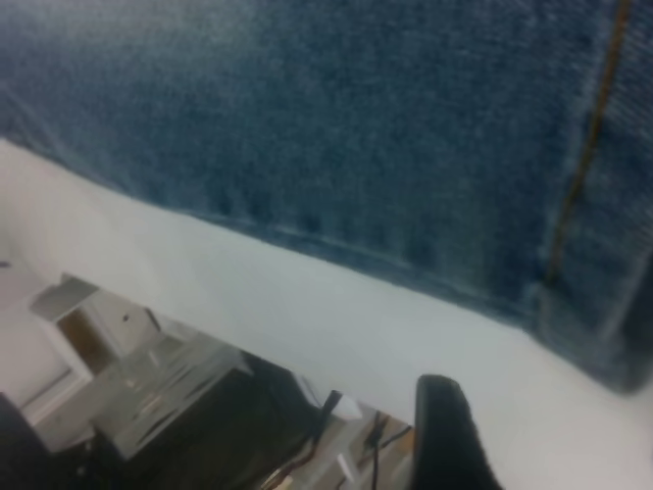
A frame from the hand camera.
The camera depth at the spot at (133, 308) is 32.7 cm.
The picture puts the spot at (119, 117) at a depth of 19.9 cm.
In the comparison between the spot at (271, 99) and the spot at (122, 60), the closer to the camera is the spot at (271, 99).
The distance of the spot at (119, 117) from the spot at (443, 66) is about 12.4 cm.
